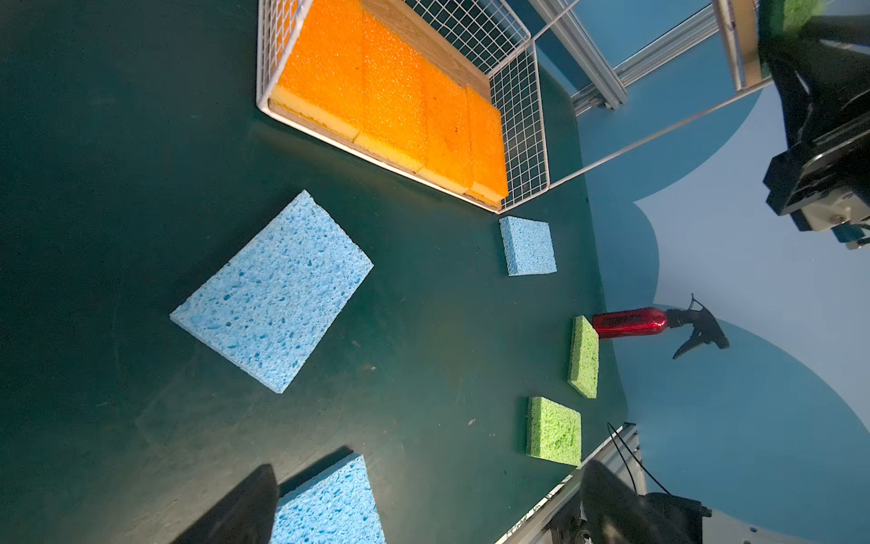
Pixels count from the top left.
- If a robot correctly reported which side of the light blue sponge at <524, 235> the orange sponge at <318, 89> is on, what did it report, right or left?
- Left.
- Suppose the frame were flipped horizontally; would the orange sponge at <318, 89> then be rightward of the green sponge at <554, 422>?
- Yes.
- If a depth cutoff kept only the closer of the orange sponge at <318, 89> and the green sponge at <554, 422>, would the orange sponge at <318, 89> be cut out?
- No.
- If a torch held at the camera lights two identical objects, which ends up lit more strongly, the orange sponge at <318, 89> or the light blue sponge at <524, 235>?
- The orange sponge.
